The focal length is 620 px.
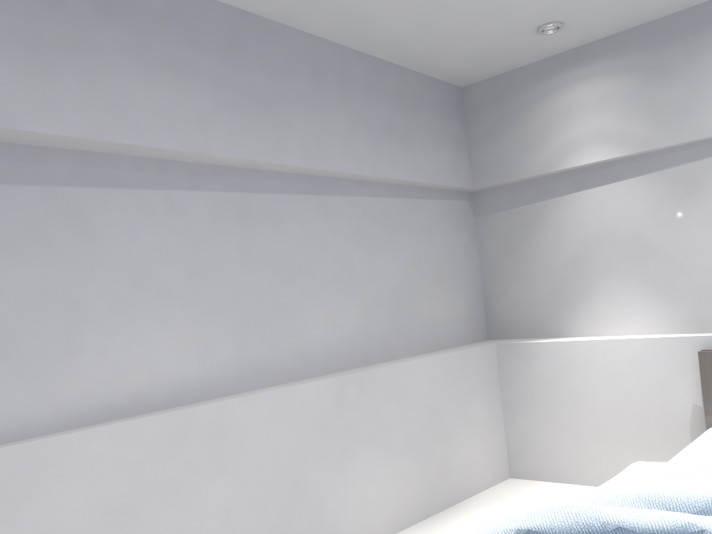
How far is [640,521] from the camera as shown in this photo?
178 centimetres

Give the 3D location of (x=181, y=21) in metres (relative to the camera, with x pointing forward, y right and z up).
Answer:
(2.74, -0.77, 1.09)

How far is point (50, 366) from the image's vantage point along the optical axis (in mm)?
2329

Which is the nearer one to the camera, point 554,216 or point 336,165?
point 336,165

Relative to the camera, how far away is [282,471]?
114 inches

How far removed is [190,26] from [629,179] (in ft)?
8.86

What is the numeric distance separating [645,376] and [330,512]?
1989 mm

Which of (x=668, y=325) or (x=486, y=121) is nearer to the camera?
(x=668, y=325)

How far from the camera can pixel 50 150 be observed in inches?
95.1

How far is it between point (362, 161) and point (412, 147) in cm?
53

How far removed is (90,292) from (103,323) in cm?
14

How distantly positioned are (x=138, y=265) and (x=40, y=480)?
35.4 inches

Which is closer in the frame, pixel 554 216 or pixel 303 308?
pixel 303 308

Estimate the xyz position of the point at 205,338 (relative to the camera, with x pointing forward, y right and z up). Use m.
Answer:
(2.82, -0.69, -0.33)

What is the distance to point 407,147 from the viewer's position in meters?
3.90

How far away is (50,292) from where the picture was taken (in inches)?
92.8

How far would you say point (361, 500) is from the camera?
3215 mm

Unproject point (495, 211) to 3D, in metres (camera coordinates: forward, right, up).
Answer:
(4.46, 1.01, 0.41)

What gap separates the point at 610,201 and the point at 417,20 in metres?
1.67

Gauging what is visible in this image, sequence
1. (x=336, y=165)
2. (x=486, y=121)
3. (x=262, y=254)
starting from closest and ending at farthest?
1. (x=262, y=254)
2. (x=336, y=165)
3. (x=486, y=121)

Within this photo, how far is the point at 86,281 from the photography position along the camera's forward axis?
2463 millimetres

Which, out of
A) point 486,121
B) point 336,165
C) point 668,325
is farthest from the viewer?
point 486,121

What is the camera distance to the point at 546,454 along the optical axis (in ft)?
13.1
